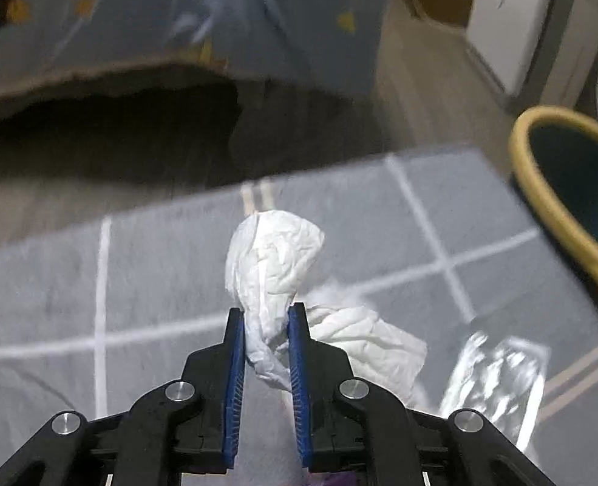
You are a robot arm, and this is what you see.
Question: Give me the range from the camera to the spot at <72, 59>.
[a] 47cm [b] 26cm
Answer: a

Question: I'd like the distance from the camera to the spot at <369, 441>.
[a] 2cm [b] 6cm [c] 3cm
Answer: b

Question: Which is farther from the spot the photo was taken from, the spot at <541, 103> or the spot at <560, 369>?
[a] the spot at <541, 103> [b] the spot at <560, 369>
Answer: a

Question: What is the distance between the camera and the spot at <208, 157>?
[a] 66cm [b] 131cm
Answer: a

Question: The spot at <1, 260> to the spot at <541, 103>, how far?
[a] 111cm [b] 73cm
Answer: a

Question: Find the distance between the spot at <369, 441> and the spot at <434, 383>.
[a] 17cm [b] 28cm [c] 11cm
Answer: a

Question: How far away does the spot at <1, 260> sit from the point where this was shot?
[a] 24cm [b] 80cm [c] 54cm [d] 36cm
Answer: a

